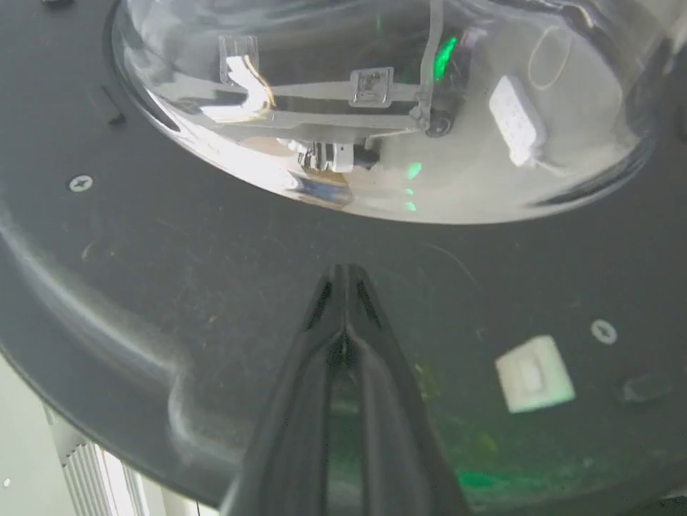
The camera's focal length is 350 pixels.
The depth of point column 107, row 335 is 110 mm.
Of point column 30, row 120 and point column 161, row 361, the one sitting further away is point column 30, row 120.
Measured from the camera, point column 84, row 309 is 112 mm away.
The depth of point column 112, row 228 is 128 mm.
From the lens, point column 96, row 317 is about 111 mm away.
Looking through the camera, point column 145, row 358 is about 108 mm away.
